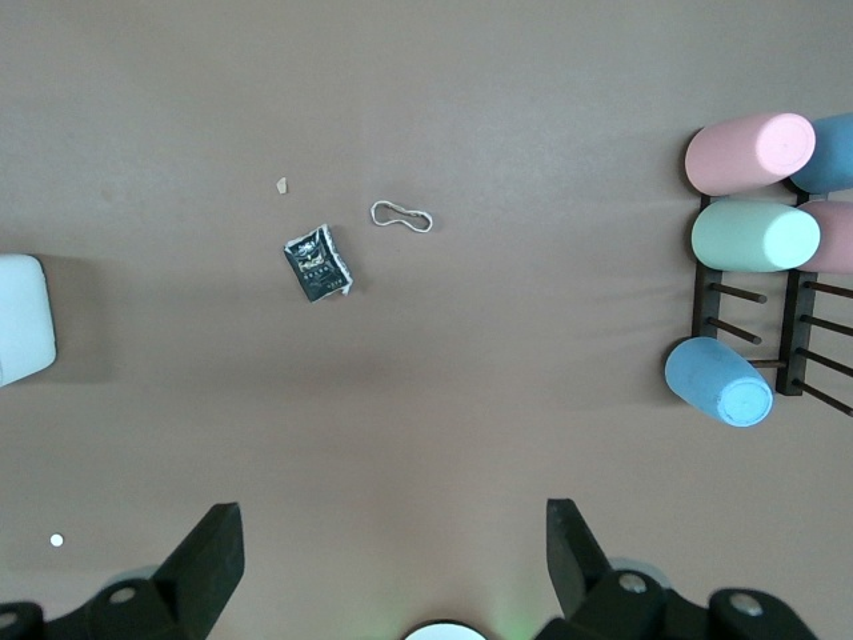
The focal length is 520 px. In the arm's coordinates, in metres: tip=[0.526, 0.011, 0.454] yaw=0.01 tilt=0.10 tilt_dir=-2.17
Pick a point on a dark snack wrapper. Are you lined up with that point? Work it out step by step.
Dark snack wrapper: pixel (316, 263)
Where the gripper would land: (439, 295)
Offset right in the image ~ -0.137 m
Offset up in the image ~ 0.042 m
Image right, in the arm's axes = (cos(yaw), sin(yaw)) = (cos(0.01), sin(0.01)) = (1.000, 0.010)
Image up, in the arm's axes = (-sin(yaw), cos(yaw)) = (-0.010, 1.000)
Move = offset right * image right + offset up * image up = -0.137 * (1.000, 0.010) + 0.042 * (-0.010, 1.000) = (-0.137, 0.041) m
New position = tip + move = (0.526, 0.011) + (-0.137, 0.041) = (0.389, 0.052) m
Distance to move = sqrt((-0.137)**2 + 0.041**2) = 0.143 m
Lined up (within 0.02 m)? 0.143 >= 0.02, so no
